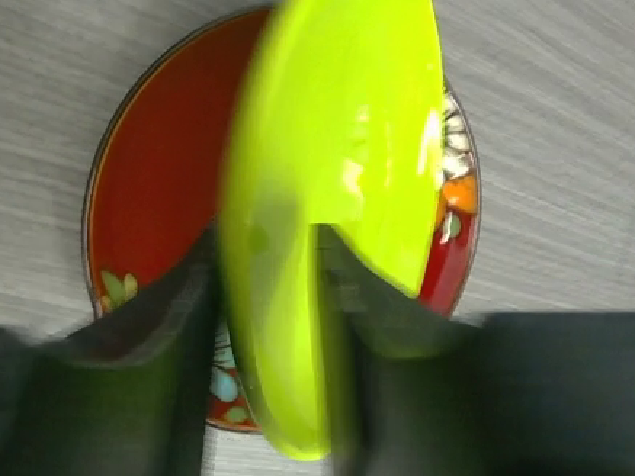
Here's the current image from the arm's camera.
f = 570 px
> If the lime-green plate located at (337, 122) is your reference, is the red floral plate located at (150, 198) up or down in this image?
Down
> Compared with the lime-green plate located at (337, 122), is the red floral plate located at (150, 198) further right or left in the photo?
Left
